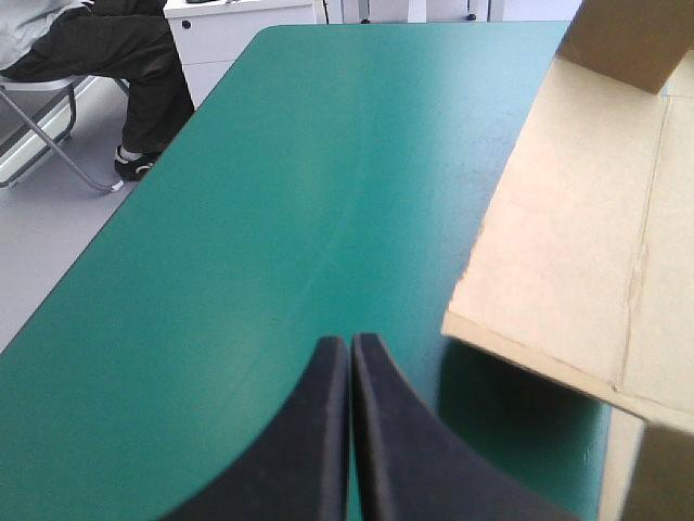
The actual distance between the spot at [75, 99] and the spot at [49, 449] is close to 2352 mm.
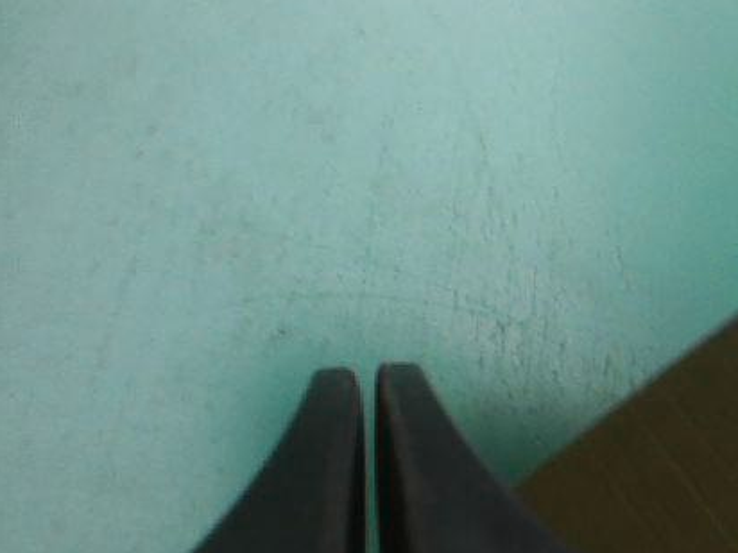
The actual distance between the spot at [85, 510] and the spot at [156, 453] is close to 25 mm.
